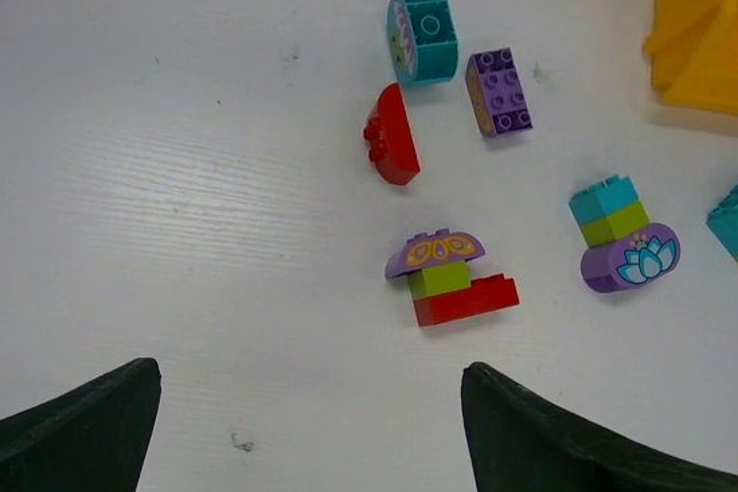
To keep clear of the lime brick seen at 448,277, which way should the gripper head, left or right, from the camera's view?
left
To bring the purple two-by-four brick seen at 506,102 and the gripper together by moving only the gripper, which way should it go in the camera view: right or left?
right
Should someone who says the teal lego seen at 421,35 appears right of the gripper in the wrist camera view be corrected?
no
Where, right or left, would the purple two-by-four brick seen at 506,102 be in a left-right mirrored copy of the picture?
left
